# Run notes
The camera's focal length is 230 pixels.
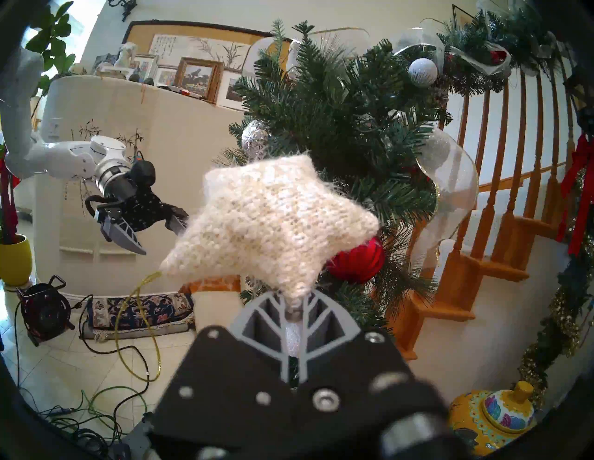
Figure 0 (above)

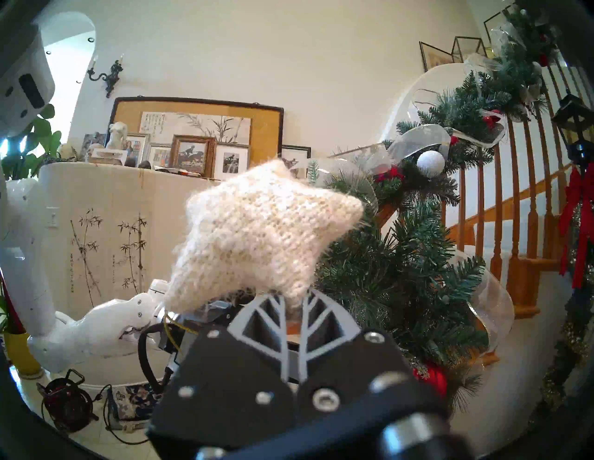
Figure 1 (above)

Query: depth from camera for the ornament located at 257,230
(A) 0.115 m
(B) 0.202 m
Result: A
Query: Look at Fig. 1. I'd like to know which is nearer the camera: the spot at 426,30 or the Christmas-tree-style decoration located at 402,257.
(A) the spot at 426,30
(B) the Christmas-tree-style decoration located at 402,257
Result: B
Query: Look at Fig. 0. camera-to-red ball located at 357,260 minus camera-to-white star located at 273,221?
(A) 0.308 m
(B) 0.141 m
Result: B
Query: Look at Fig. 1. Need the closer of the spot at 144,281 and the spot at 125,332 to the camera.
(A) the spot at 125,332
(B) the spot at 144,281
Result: A
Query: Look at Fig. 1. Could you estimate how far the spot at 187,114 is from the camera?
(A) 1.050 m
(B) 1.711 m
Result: B
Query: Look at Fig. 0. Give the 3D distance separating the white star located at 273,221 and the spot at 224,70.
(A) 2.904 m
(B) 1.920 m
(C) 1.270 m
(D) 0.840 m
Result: B
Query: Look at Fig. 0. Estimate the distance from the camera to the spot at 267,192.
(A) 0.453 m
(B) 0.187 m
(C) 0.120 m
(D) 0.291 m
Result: C
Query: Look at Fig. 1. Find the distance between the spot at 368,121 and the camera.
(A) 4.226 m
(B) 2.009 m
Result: B
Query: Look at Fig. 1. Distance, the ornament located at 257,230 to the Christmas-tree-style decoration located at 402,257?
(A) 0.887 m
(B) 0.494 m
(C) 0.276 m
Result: C
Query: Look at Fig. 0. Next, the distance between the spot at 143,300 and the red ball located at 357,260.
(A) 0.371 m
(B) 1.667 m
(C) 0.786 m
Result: B
